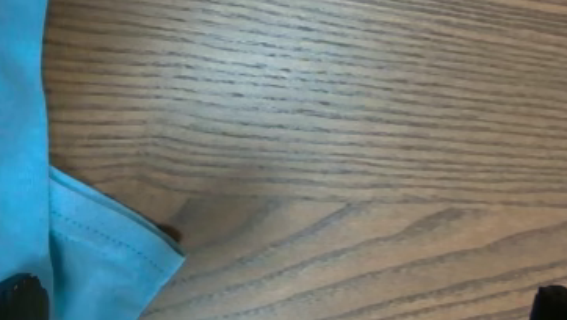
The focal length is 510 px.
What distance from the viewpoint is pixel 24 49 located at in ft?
0.543

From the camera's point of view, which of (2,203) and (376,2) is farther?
(376,2)

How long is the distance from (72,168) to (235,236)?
0.066m

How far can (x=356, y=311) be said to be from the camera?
222 millimetres

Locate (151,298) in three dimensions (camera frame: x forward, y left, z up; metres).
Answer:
(0.194, 0.049, -0.051)

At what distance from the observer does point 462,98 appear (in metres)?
0.219

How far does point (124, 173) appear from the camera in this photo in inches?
7.41

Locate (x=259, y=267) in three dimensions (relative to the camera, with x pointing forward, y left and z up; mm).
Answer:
(207, 10, -43)

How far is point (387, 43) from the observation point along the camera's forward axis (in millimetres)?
206

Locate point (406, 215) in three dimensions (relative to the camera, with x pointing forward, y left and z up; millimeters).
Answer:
(221, -53, -24)

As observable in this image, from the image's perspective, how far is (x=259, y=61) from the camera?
0.194m

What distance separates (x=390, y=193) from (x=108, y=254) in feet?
0.375

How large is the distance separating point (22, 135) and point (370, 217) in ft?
0.445

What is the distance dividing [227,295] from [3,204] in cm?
8.8

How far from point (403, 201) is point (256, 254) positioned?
6.7 cm

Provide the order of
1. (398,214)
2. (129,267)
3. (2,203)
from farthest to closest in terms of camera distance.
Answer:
(398,214), (129,267), (2,203)

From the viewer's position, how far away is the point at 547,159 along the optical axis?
0.772ft

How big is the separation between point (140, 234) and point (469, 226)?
0.142m

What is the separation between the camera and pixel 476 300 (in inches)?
9.35

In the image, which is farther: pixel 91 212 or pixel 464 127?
pixel 464 127

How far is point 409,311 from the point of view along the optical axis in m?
0.229

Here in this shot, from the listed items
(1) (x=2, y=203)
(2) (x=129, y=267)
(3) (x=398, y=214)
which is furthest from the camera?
(3) (x=398, y=214)
